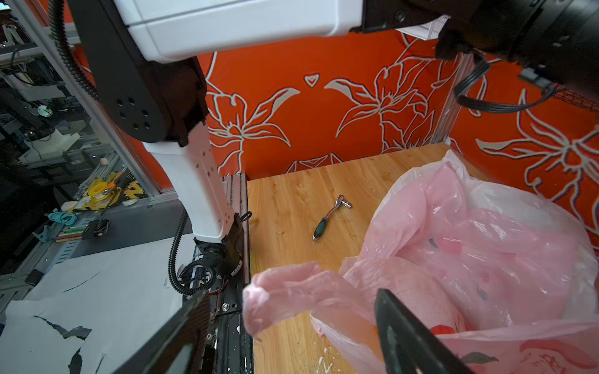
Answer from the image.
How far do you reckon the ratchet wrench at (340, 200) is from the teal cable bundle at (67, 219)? 818 millimeters
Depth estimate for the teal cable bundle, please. 632 millimeters
